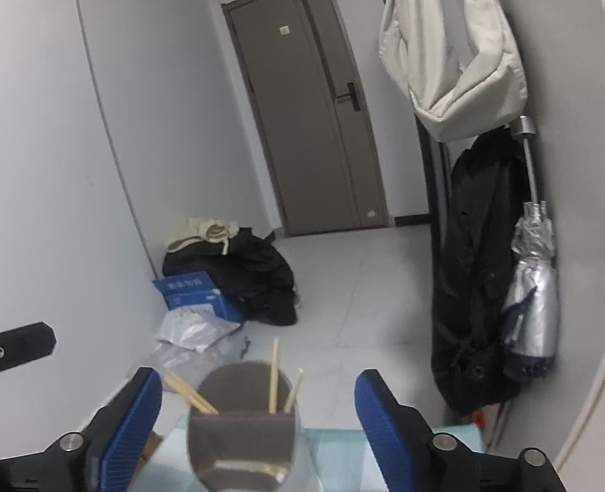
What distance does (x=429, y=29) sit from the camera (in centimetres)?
36.6

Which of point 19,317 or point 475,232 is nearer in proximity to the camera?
point 475,232

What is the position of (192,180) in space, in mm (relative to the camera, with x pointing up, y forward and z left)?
(374, 1766, 596)

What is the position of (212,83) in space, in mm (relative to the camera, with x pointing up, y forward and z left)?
(1144, 2076, 580)

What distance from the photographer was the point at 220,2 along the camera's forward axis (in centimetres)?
214.4

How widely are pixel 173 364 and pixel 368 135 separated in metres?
1.973

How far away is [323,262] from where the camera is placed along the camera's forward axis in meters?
2.119

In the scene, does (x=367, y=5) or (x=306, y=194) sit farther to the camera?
(x=306, y=194)

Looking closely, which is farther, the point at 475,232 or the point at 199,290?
the point at 199,290

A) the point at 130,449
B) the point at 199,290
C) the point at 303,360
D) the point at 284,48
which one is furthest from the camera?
the point at 284,48

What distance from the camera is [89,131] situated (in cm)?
109.1

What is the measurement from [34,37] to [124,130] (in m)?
0.624

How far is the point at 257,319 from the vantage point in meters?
1.550

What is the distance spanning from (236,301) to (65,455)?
1372 mm

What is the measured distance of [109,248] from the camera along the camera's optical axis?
1.159 metres

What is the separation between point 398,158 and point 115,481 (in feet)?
8.153

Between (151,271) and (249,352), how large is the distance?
56.3cm

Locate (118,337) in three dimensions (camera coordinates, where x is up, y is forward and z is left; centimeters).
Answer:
(-34.9, 113.9, 71.5)

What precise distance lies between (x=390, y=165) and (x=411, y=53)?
207.0cm

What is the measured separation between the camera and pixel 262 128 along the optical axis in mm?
2513

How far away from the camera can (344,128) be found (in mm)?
2354

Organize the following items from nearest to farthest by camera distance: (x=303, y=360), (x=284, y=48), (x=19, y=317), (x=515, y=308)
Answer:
1. (x=515, y=308)
2. (x=19, y=317)
3. (x=303, y=360)
4. (x=284, y=48)

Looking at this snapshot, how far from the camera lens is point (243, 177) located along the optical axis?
7.735 ft
